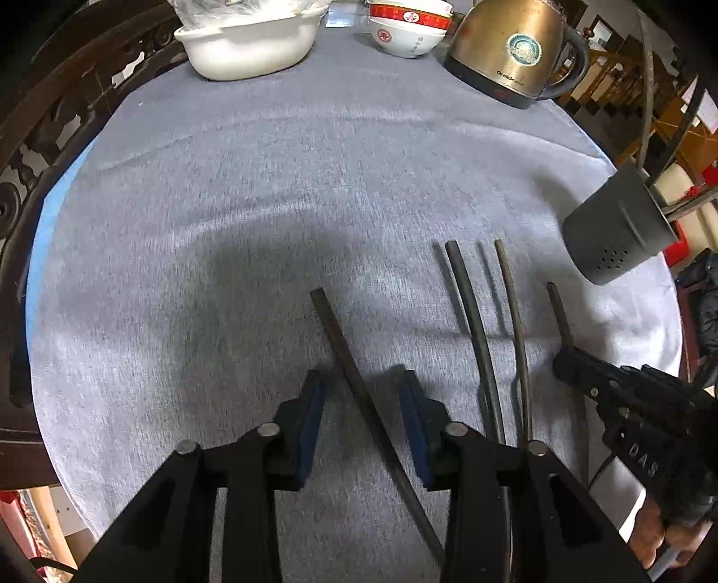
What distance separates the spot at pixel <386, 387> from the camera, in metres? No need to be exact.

0.13m.

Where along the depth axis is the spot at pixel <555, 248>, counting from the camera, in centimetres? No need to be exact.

18cm.

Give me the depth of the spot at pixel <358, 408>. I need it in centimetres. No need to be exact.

13cm.

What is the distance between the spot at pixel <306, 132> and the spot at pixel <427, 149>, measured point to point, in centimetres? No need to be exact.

10cm.

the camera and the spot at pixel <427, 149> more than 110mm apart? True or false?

True.

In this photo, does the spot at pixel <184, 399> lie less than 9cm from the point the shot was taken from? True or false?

False.

